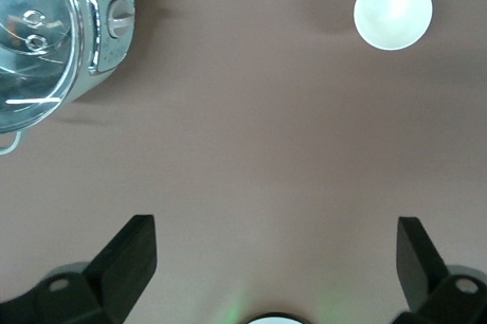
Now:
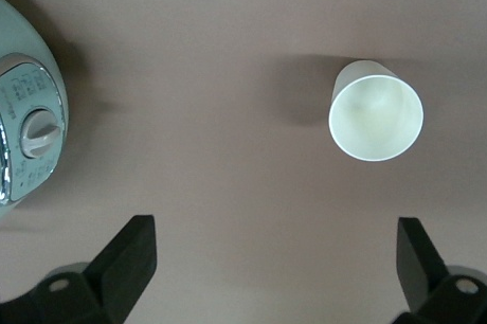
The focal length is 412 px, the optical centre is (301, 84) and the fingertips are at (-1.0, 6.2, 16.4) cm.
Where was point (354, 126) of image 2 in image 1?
[374, 27]
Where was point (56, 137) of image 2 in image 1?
[131, 23]
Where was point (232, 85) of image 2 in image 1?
out of view
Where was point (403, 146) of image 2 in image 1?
[413, 39]
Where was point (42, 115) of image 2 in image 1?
[122, 3]
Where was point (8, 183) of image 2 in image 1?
[97, 54]
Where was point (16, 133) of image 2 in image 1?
[105, 12]
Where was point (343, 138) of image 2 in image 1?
[365, 30]
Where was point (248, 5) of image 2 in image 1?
out of view
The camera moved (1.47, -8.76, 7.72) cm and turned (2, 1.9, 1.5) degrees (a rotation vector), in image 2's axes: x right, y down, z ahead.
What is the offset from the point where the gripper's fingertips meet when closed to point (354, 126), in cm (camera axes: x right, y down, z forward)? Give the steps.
Same point in image 1: (374, 27)
Lens distortion: small
Without the rotation = (374, 27) rotated by (-2, -1.9, -1.5) degrees = (358, 40)
Shift in y = 40 - 126 = -86 px
Pixels from centre = 40 - 84 = -44 px
Depth = (focal length × move down - pixels from centre × move ahead) / shift = (412 × (-8.76) - (-44) × 7.72) / (-86) = (-3609.12 - (-339.68)) / (-86) = -3269.44 / (-86) = 38.0 cm
Right of the camera = (x - centre x) × depth / focal length = (354 - 301) × 38.0 / 412 = 4.9 cm
Down from the camera = (y - centre y) × depth / focal length = (126 - 84) × 38.0 / 412 = 3.9 cm
From the fingertips = (right, down, depth) - fingertips = (4.9, 3.9, 38.0) - (-1.0, 6.2, 16.4) = (5.9, -2.3, 21.6) cm
Between the fingers? no
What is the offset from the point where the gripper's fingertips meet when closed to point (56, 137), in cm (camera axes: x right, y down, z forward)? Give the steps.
Same point in image 1: (131, 23)
Lens distortion: small
Without the rotation = (131, 23) rotated by (-2, -1.9, -1.5) degrees = (114, 42)
Shift in y = 42 - 137 = -95 px
Pixels from centre = 42 - 84 = -42 px
Depth = (focal length × move down - pixels from centre × move ahead) / shift = (412 × (-8.76) - (-42) × 7.72) / (-95) = (-3609.12 - (-324.24)) / (-95) = -3284.88 / (-95) = 34.6 cm
Right of the camera ≈ -20.8 cm
Down from the camera ≈ 4.5 cm
From the fingertips = (right, down, depth) - fingertips = (-20.8, 4.5, 34.6) - (-1.0, 6.2, 16.4) = (-19.8, -1.7, 18.2) cm
Between the fingers? no
